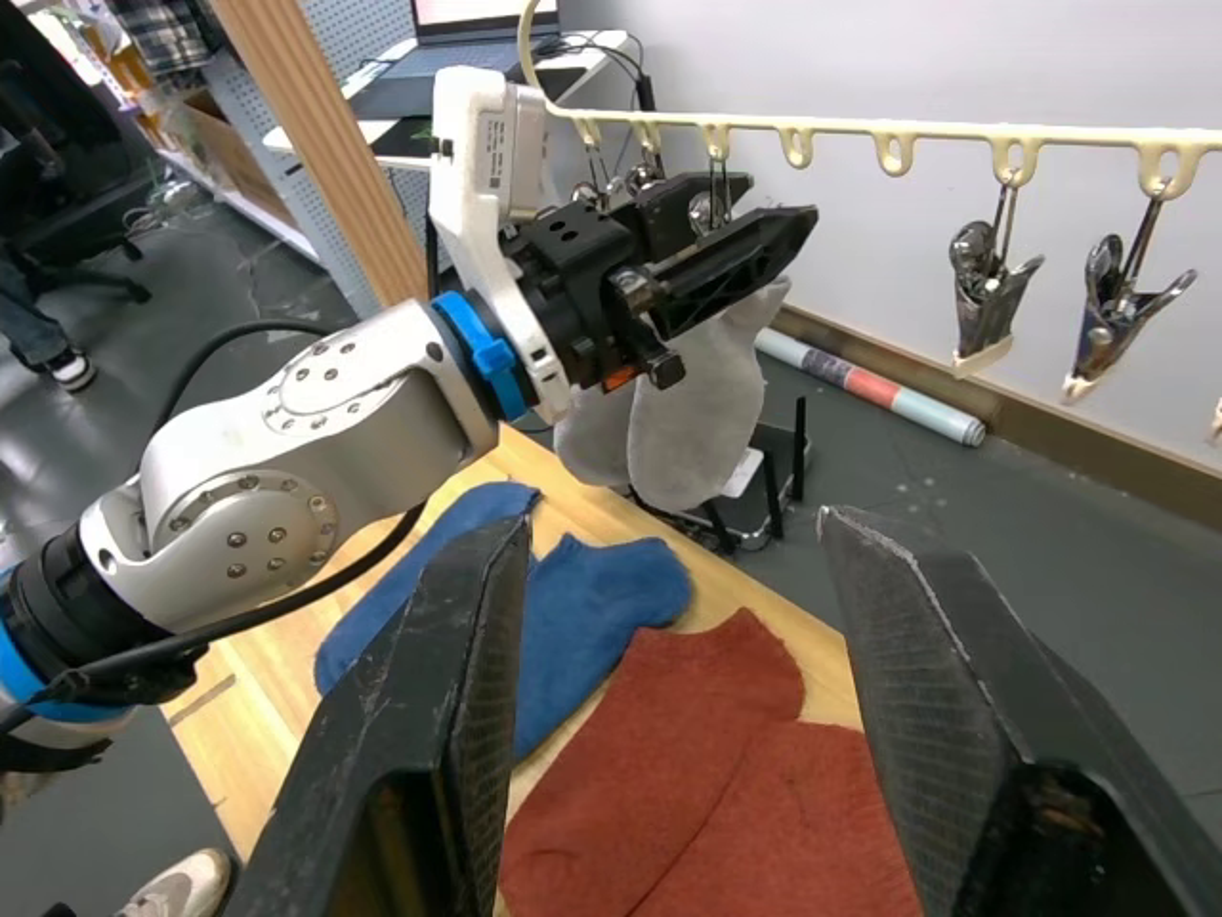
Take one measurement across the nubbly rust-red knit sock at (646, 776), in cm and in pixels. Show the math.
Actual span ≈ 7.4 cm
Edges: (585, 725), (704, 824)
Span in pixels = sqrt((704 - 585)^2 + (824 - 725)^2) = 155 px
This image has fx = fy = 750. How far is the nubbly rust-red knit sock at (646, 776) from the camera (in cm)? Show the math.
Depth = focal length * actual span / span in pixels = 750 * 7.4 / 155 = 35.8 cm
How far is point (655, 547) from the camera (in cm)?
44.7
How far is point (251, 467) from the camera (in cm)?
22.0
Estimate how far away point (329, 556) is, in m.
0.248
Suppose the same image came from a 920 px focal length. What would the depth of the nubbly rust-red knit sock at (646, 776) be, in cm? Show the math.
Depth = focal length * actual span / span in pixels = 920 * 7.4 / 155 = 43.9 cm
